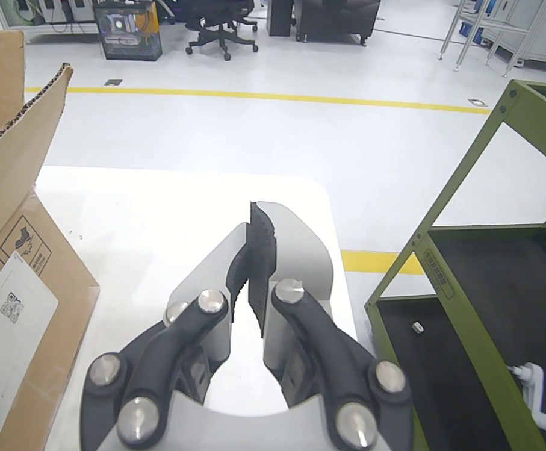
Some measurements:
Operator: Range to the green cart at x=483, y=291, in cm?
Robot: 59.9 centimeters.
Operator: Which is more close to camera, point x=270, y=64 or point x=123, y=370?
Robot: Point x=123, y=370.
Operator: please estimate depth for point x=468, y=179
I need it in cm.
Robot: 164.6 centimeters.
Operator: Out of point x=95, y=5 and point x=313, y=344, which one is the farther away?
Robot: Point x=95, y=5.
